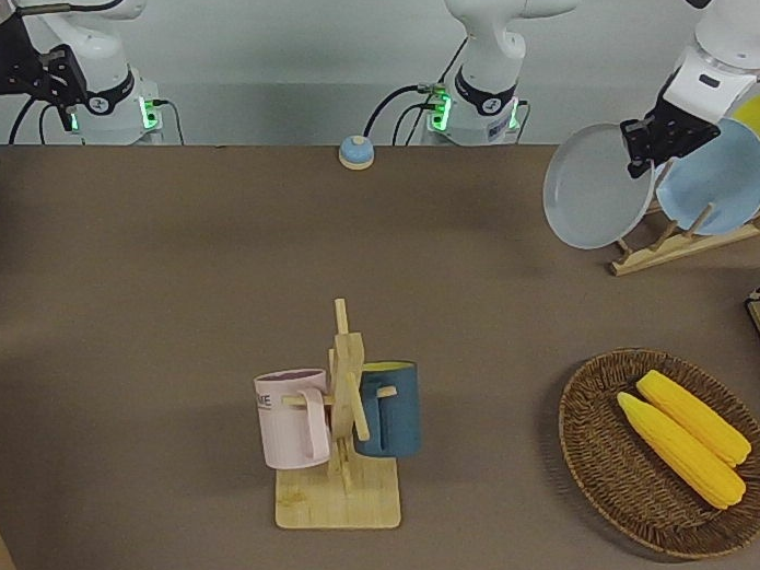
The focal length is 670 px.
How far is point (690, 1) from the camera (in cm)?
73.8
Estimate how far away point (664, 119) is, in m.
0.834
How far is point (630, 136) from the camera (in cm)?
85.1
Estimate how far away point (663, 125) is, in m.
0.842
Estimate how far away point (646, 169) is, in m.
0.929
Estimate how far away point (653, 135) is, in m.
0.856
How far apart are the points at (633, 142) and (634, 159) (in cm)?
3.9
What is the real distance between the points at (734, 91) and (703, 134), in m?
0.149
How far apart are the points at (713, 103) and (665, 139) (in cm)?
12.5
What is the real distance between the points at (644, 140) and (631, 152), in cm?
3.2
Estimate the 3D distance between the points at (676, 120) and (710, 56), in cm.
9.5
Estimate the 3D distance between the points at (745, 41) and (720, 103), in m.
0.065
